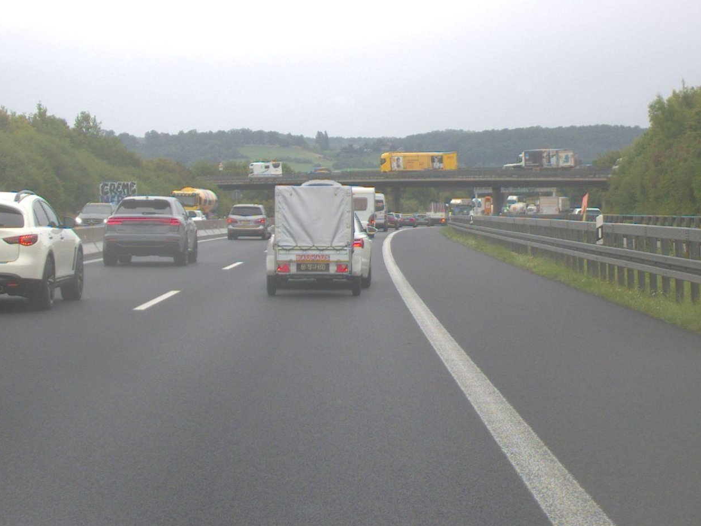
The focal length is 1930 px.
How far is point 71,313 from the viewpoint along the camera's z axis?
25.8m

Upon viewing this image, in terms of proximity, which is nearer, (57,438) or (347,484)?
(347,484)

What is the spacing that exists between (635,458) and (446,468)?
140 cm

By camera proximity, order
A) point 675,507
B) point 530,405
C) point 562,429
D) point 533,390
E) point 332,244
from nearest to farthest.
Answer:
1. point 675,507
2. point 562,429
3. point 530,405
4. point 533,390
5. point 332,244

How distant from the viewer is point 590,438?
42.1 feet

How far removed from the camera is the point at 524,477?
1066 cm

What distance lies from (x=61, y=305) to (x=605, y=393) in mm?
11671

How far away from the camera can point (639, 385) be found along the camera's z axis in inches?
639

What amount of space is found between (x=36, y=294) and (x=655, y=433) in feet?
45.5

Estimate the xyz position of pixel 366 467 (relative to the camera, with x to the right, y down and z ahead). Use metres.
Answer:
(0.09, 1.18, 11.21)

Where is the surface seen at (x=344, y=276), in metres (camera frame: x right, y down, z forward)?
(-0.10, 0.22, 31.36)

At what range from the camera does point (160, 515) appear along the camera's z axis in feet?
30.8

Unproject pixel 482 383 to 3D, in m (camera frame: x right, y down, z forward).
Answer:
(1.11, 1.01, 16.37)

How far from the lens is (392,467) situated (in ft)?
36.5

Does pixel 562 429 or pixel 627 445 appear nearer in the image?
pixel 627 445

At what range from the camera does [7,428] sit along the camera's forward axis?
41.7 ft

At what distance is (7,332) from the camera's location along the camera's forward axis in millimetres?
21965

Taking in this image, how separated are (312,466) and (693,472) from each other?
7.15 feet

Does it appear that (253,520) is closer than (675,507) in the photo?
Yes

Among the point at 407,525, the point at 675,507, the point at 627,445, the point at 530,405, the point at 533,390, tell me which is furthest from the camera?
the point at 533,390

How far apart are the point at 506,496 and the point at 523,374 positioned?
7.41m

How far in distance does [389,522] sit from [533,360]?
958 centimetres

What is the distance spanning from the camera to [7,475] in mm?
10793
